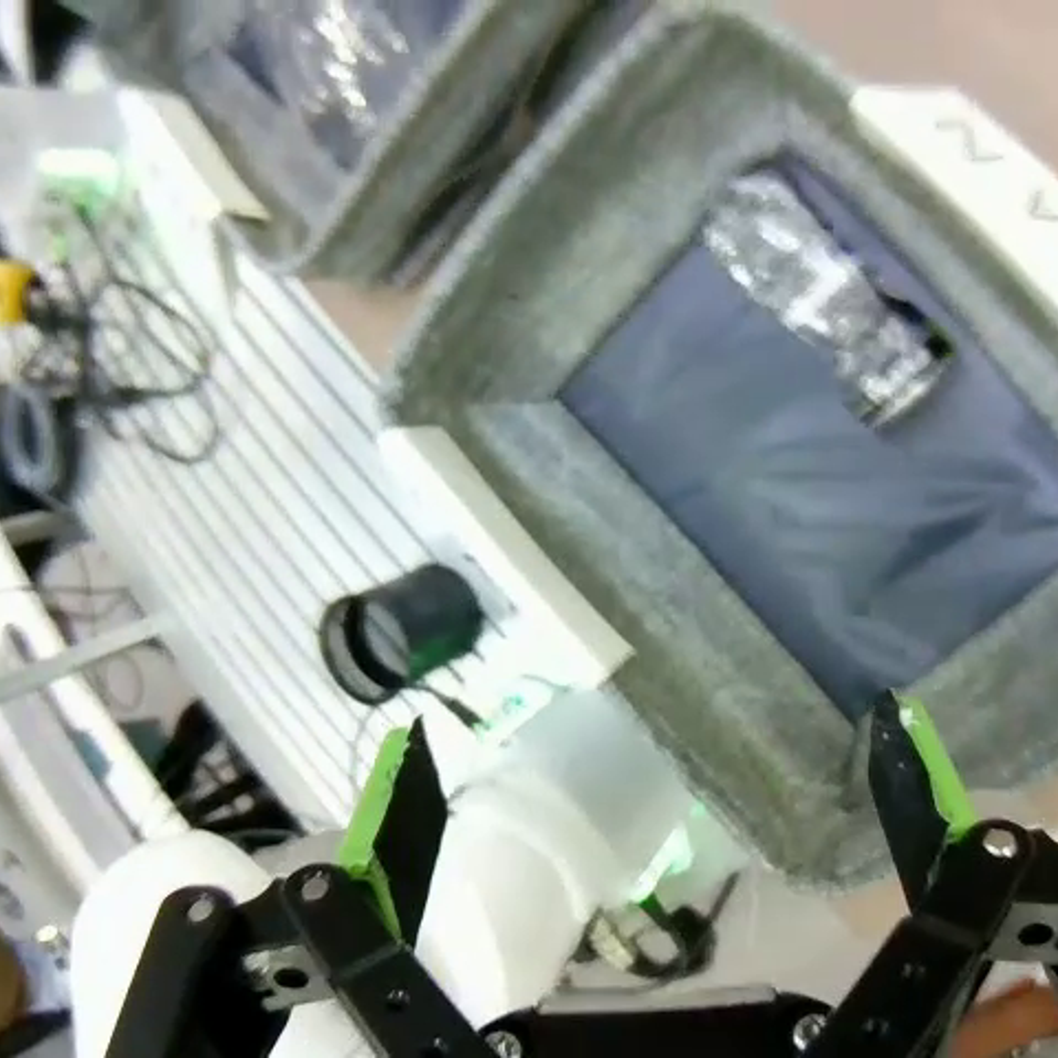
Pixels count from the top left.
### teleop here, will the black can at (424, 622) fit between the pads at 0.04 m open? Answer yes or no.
no

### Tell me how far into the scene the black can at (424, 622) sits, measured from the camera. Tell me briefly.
The distance from the camera to the black can at (424, 622) is 21.7 in.

